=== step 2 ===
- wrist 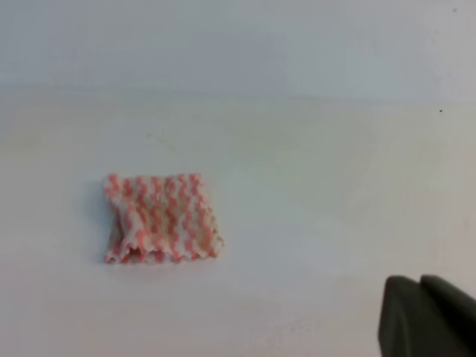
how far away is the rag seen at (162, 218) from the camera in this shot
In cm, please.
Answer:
40.2
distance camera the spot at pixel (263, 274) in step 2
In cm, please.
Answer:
36.6
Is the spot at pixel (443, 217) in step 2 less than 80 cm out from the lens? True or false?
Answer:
true
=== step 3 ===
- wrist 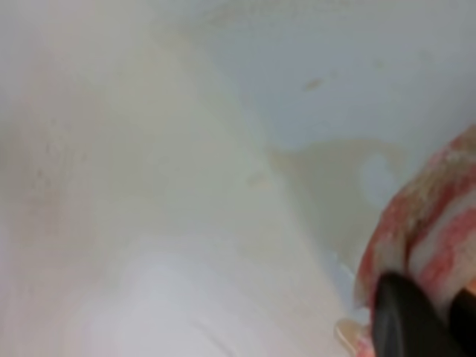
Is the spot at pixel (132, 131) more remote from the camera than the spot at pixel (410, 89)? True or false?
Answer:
true
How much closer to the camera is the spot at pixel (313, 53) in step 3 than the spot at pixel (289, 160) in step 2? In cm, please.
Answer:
32.1
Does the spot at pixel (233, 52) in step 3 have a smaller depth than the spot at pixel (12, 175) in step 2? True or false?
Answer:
true
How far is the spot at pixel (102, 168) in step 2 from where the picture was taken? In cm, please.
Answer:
45.7
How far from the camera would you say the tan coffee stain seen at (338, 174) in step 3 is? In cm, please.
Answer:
16.8
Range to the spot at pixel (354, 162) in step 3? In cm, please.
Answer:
16.6
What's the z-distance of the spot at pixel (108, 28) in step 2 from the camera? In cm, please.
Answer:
55.8
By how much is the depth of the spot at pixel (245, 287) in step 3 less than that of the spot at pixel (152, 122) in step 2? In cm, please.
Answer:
34.9
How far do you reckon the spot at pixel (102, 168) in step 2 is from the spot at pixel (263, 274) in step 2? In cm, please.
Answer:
20.1
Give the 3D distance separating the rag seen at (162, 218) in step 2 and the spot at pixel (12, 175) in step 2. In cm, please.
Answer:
15.6
